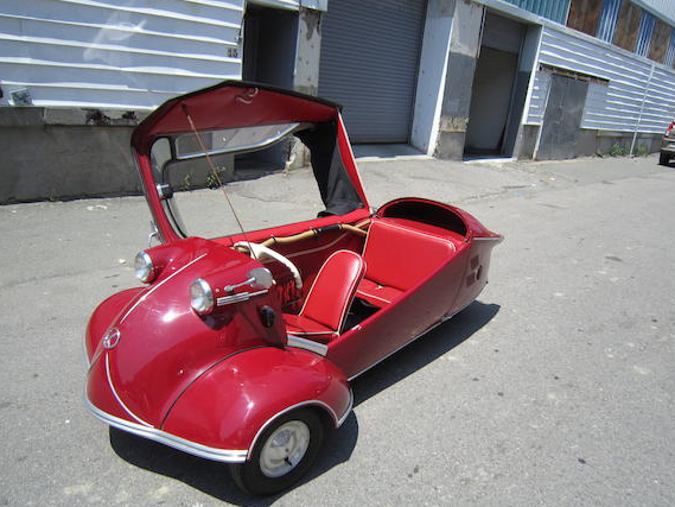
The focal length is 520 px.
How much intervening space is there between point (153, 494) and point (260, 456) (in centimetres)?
56

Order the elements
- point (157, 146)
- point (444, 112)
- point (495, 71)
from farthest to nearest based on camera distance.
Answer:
point (495, 71)
point (444, 112)
point (157, 146)

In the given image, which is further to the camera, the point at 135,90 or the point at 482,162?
the point at 482,162

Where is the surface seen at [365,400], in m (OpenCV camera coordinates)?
(0.17, 0.90, 3.20)

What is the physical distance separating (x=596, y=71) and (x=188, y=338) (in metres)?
17.8

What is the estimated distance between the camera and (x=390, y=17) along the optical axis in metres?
11.2

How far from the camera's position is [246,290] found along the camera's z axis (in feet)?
7.97

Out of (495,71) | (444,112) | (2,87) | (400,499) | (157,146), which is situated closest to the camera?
(400,499)

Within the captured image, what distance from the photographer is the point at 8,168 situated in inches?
258

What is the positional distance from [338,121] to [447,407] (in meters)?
2.15

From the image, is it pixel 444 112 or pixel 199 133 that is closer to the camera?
pixel 199 133

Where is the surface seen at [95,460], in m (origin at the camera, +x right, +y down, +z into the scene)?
(-1.20, 1.02, 2.61)

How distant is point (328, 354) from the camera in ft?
9.24

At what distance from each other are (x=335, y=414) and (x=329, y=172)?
2125 mm

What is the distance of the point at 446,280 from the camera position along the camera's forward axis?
3590 millimetres

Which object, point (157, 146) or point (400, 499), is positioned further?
point (157, 146)

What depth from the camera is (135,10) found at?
6942 millimetres

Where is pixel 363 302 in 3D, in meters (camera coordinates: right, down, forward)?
(0.19, 0.35, 3.80)

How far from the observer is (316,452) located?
2.56m

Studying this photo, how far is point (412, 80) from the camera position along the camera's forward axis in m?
12.2

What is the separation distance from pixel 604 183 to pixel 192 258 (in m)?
12.4

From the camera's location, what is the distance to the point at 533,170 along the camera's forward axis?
44.2 feet

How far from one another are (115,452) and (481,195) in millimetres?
8323
